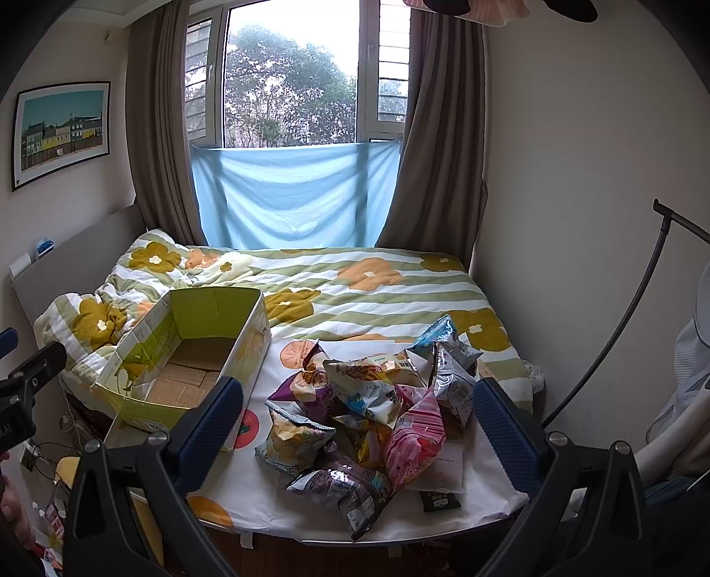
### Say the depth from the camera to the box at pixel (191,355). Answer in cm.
51.1 cm

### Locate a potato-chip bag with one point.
(293,440)

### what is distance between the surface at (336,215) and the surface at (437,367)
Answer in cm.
138.0 cm

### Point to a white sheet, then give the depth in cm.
(484,471), 30.9 cm

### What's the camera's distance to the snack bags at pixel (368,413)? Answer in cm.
33.4 cm

